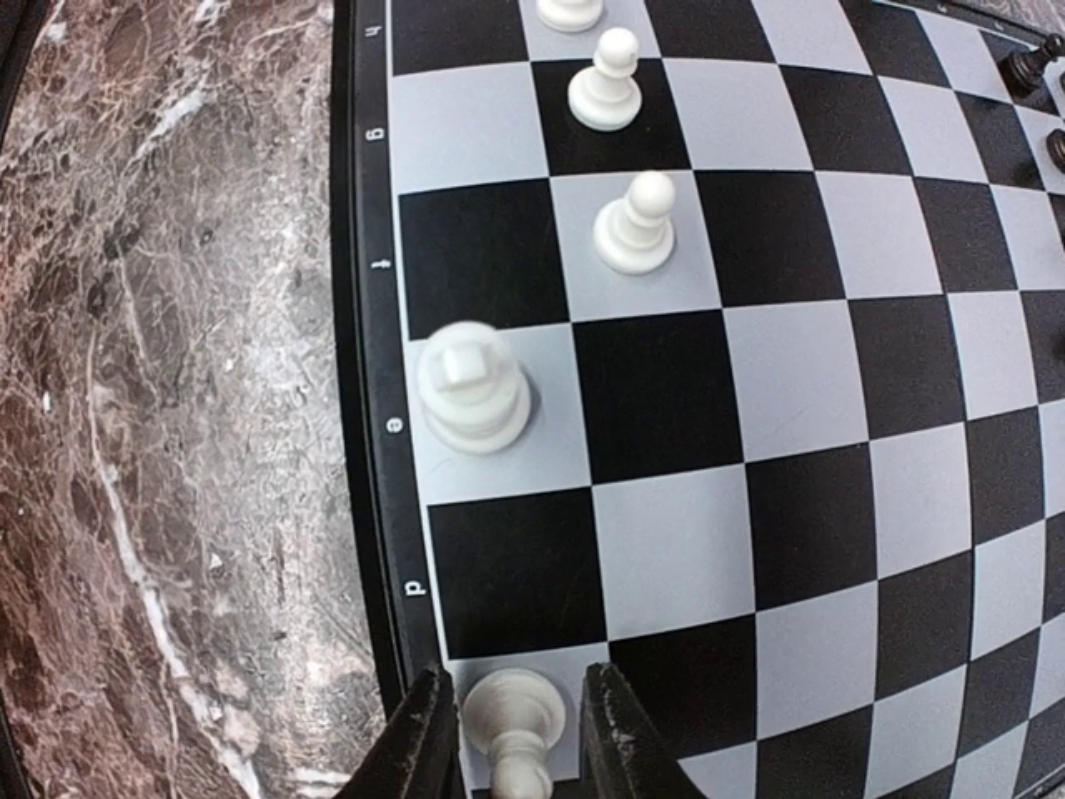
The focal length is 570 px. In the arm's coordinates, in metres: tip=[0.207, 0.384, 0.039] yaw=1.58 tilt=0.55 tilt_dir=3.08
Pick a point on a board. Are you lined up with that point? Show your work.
Board: at (777, 495)
Where the gripper would land: (518, 680)
Error right in the image ≈ 0.053 m
Error up in the image ≈ 0.034 m
Image right, in the arm's axes = (cos(yaw), sin(yaw)) = (cos(1.58), sin(1.58)) = (-0.009, 1.000)
Image up, in the arm's axes = (-sin(yaw), cos(yaw)) = (-1.000, -0.009)
Move = error right × image right + error up × image up = 0.053 × (-0.009, 1.000) + 0.034 × (-1.000, -0.009) = (-0.034, 0.053) m
Target = tip + move = (0.207, 0.384) + (-0.034, 0.053) = (0.173, 0.437) m
Length of the move = √((-0.034)² + 0.053²) = 0.063 m
Lined up (within 0.02 m)? 0.063 ≥ 0.02, so no
